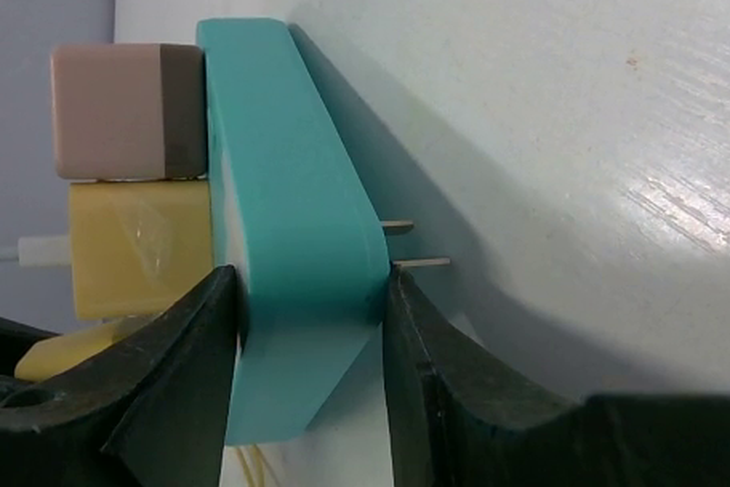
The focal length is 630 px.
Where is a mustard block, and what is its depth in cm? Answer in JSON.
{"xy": [140, 233], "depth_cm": 18.4}
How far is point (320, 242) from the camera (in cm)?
12.8
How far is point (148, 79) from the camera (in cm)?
18.2
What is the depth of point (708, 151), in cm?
9.3
